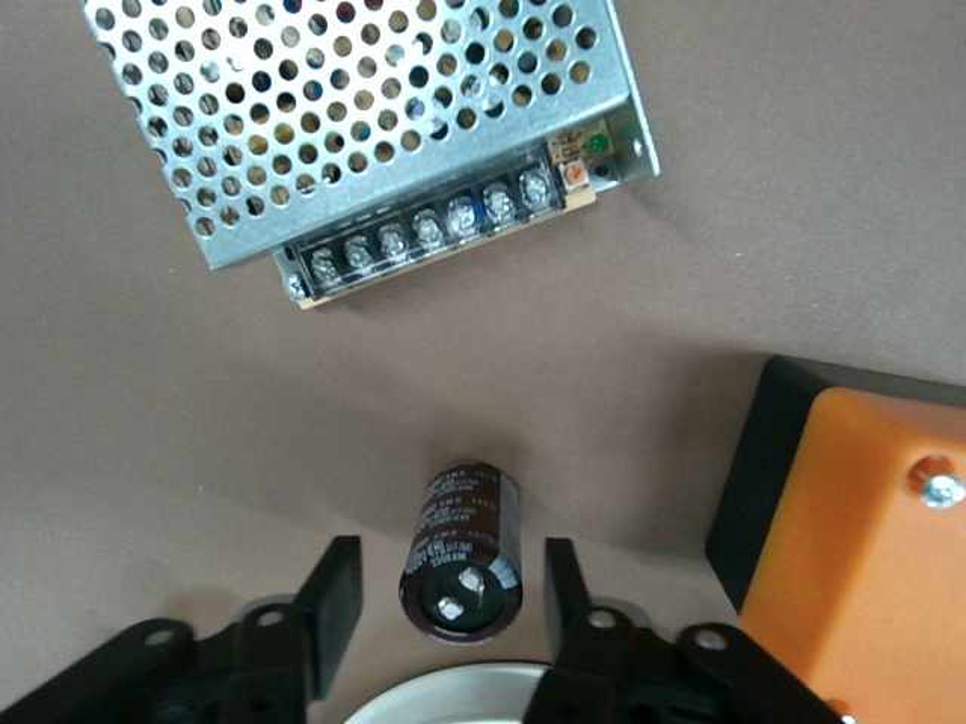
How big is the capacitor along its longest side? (in millimetres) Answer: 51 mm
How much is the width of the capacitor? (in millimetres) Answer: 27 mm
How far does the capacitor lie from the point of view of this shot? (in millimetres) Answer: 142 mm
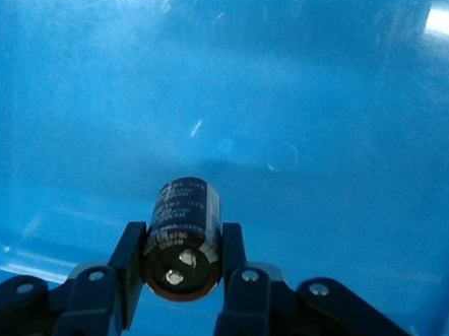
How big is the small black capacitor along its longest side? (in millimetres) Answer: 48 mm
How much is the width of the small black capacitor? (in millimetres) Answer: 27 mm
How far does the blue tray lie from the point of view of this shot? (in millimetres) Answer: 186 mm
